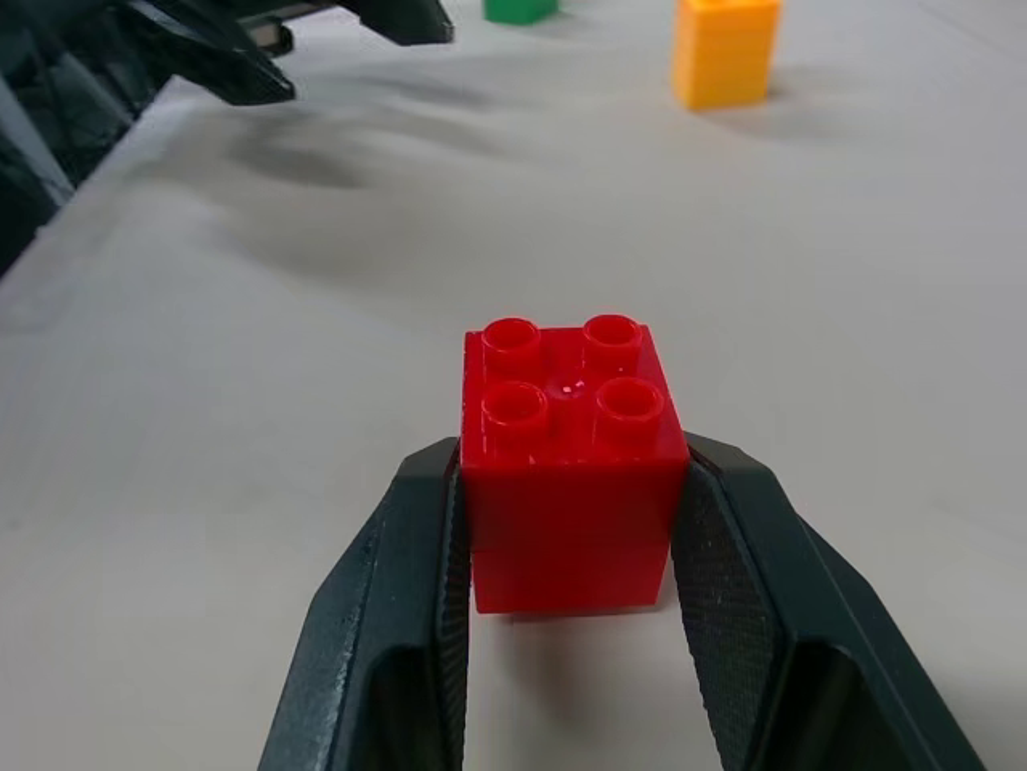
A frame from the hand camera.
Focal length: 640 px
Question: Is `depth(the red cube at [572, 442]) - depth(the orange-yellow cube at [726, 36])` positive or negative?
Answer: Negative.

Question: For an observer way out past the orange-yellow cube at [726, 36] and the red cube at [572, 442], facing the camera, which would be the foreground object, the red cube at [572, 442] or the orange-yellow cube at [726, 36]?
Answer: The orange-yellow cube.

